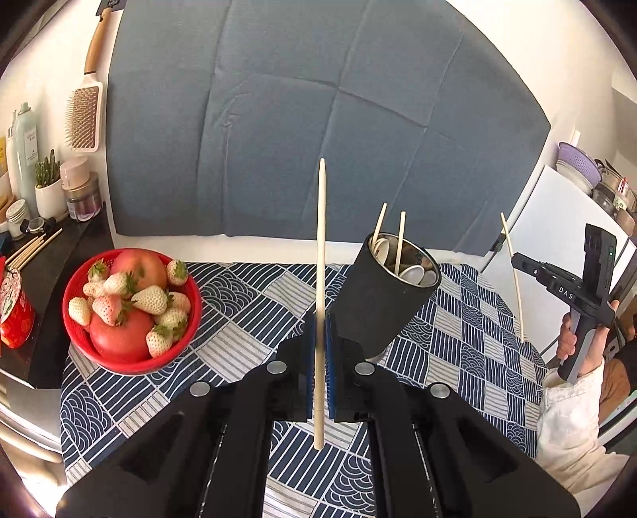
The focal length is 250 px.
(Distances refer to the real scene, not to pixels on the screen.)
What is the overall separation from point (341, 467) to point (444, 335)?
33.3cm

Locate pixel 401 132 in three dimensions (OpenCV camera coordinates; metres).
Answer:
(0.163, -0.244, 0.408)

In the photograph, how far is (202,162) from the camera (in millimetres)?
349

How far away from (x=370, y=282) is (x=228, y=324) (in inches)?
7.95

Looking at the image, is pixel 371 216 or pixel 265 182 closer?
pixel 265 182

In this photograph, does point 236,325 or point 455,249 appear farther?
point 455,249

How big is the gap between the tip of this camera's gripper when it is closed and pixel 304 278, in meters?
0.311

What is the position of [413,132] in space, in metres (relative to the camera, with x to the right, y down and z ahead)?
(0.189, -0.251, 0.412)

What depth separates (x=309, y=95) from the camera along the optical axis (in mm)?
325

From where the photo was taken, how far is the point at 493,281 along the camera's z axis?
2.799 feet

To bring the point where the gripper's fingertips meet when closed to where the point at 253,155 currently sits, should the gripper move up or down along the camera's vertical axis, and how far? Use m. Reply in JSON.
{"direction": "up", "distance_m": 0.206}

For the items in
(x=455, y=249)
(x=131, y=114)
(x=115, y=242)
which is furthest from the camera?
(x=455, y=249)

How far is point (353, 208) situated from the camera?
0.503 m

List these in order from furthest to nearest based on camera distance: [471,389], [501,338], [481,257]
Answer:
[481,257] > [501,338] > [471,389]

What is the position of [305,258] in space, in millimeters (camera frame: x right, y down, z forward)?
(-23, -3, 491)

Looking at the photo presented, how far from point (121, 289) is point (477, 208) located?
2.724ft

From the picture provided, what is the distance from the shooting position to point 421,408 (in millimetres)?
63

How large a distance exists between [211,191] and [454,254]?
0.728 metres

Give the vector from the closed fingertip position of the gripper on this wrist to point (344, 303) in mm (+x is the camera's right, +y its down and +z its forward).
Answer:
(35, 22, 177)

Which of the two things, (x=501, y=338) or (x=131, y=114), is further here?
(x=501, y=338)

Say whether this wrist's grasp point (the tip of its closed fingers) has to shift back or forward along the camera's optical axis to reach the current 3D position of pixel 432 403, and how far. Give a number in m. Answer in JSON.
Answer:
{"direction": "back", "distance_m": 0.072}

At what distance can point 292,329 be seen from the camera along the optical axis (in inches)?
13.46

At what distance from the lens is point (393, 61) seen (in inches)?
12.17

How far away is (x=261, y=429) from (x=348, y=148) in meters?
0.436

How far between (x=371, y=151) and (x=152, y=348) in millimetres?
453

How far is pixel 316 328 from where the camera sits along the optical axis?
0.384 ft

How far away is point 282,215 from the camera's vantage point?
0.467 m
